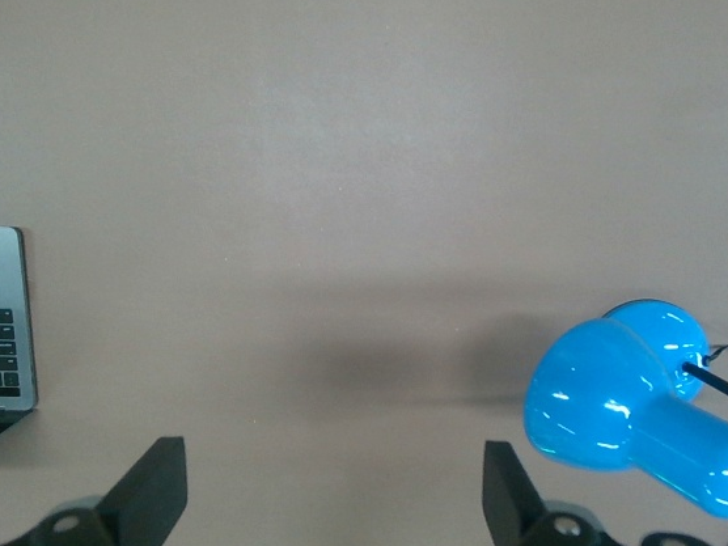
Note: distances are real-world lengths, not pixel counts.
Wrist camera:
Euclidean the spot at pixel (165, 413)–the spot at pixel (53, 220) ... 25.1 centimetres
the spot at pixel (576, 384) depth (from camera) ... 34.1 centimetres
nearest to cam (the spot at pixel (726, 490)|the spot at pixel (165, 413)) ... The spot at pixel (726, 490)
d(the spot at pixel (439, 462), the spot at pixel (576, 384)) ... 29.9 centimetres
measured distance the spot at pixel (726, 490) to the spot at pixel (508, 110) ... 39.3 centimetres
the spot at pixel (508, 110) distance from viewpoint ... 53.3 centimetres
